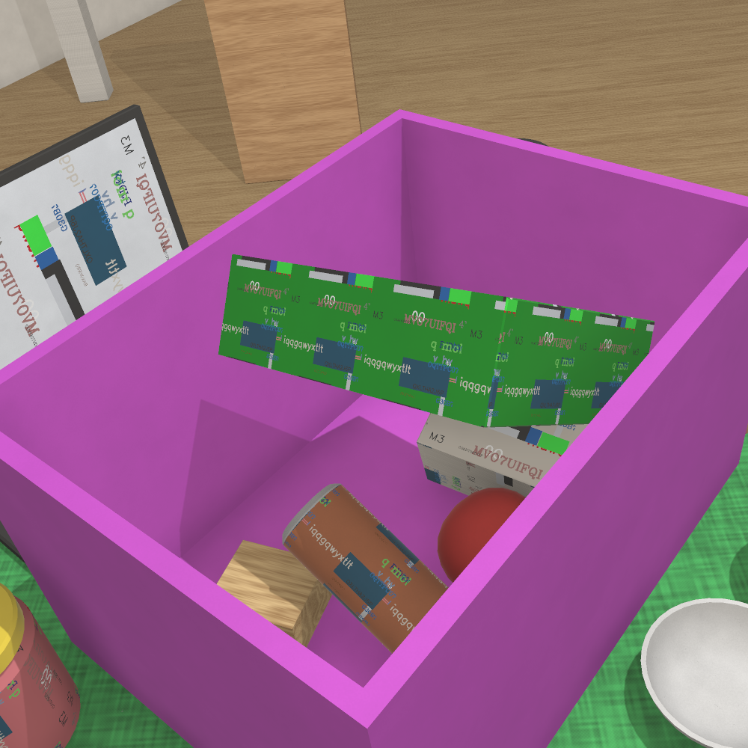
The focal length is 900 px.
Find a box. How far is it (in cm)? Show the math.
Pixel: (431, 343)
Endpoints: (423, 410), (443, 287)
Apparent size = sqrt((443 - 423)^2 + (410 - 287)^2) = 125 px
Real size: about 6.1 cm
Depth = focal length * real size / apparent size = 900 * 6.1 / 125 = 43.9 cm
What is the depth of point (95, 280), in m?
0.823
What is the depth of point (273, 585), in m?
0.595
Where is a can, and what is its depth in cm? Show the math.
Pixel: (363, 565)
Endpoints: (333, 594), (392, 534)
Apparent size = sqrt((392 - 333)^2 + (594 - 534)^2) = 84 px
Real size: about 5.1 cm
Depth = focal length * real size / apparent size = 900 * 5.1 / 84 = 54.6 cm
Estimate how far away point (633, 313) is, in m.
0.647
